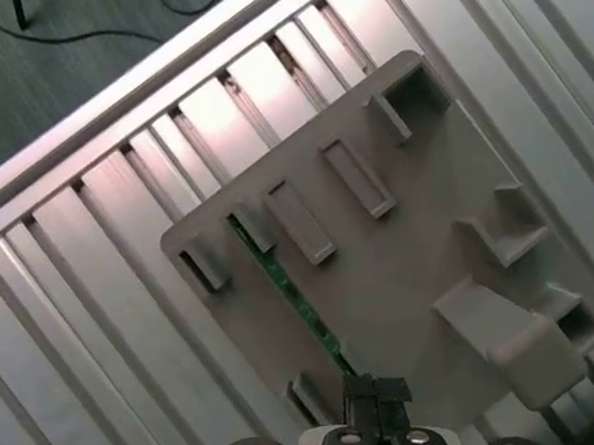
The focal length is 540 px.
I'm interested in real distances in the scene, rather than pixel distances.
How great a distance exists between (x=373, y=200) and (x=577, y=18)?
0.18 metres

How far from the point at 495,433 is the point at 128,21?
1137mm

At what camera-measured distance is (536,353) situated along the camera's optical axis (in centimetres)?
20.4

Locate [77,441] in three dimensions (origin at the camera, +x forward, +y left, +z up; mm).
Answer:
(369, 143, -143)

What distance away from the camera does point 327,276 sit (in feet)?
1.13

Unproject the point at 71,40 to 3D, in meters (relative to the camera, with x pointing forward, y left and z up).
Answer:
(1.199, 0.496, 0.403)

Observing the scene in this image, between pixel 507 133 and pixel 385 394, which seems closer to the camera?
pixel 385 394

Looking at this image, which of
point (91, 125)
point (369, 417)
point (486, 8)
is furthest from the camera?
point (91, 125)

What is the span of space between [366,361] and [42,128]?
1.10 metres

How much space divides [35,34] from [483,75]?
115.6cm

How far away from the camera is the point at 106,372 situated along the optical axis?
367 millimetres

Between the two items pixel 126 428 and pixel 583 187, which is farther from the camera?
pixel 126 428

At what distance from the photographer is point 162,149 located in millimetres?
358

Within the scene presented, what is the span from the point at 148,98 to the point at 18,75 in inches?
40.73

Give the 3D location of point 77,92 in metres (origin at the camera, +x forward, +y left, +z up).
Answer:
(1.208, 0.482, 0.287)

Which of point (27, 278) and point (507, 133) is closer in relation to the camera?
point (507, 133)

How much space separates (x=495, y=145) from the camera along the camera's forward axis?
340 mm

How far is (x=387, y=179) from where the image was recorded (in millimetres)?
339

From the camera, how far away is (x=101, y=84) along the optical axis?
1203 millimetres

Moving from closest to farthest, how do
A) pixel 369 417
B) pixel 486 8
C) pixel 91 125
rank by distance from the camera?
pixel 369 417 → pixel 486 8 → pixel 91 125

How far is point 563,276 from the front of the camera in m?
0.34

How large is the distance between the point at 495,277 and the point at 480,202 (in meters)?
0.05

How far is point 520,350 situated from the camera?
0.670 feet
